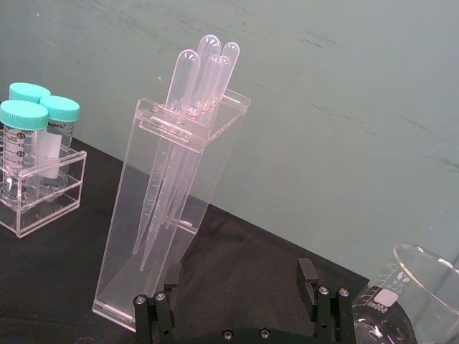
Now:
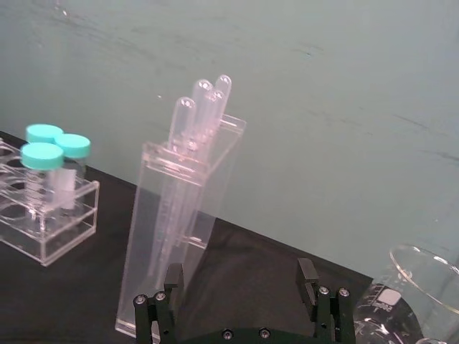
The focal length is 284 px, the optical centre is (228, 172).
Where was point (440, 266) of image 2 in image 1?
[444, 269]
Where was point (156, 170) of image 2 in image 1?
[149, 132]
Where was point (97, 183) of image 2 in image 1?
[84, 153]
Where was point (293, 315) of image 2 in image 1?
[284, 310]
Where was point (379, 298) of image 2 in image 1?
[375, 298]
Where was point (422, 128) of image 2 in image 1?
[426, 131]
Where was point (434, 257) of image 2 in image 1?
[439, 259]
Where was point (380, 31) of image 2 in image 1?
[393, 26]
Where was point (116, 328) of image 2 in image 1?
[93, 310]
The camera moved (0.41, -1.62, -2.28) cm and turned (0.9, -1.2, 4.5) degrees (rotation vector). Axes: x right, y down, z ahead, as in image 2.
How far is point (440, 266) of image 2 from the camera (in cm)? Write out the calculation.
Same point in image 1: (444, 269)
Lens distortion: small
Without the rotation = (444, 269) rotated by (-0.9, 1.2, -4.5) degrees = (462, 258)
Disparity in x = 462 - 440 = 22 px
Pixels from centre = 462 - 228 = 234 px
Depth = (focal length * move right - pixels from centre * move ahead) / disparity = (284 * 0.41 - 234 * (-2.28)) / 22 = (116.44 - (-533.52)) / 22 = 649.96 / 22 = 29.5 cm
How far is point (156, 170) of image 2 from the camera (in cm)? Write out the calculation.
Same point in image 1: (149, 132)
Lens distortion: small
Without the rotation = (149, 132) rotated by (-0.9, 1.2, -4.5) degrees = (153, 143)
Disparity in y = 143 - 170 = -27 px
Pixels from centre = 143 - 172 = -29 px
Depth = (focal length * move down - pixels from centre * move ahead) / disparity = (284 * (-1.62) - (-29) * (-2.28)) / (-27) = (-460.08 - 66.12) / (-27) = -526.2 / (-27) = 19.5 cm
